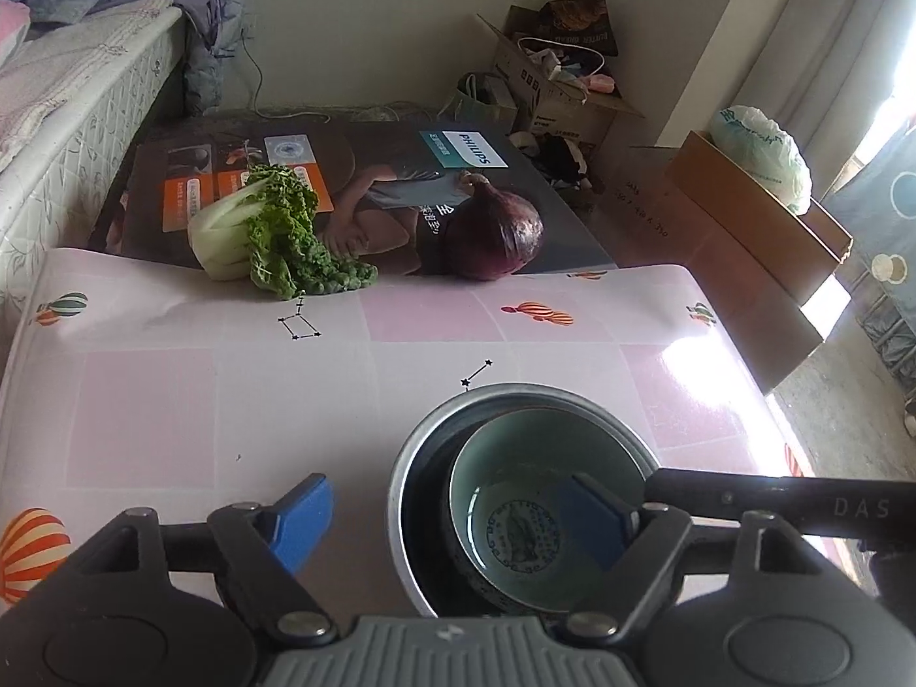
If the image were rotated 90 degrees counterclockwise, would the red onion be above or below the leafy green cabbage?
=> above
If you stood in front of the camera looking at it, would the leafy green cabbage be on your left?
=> no
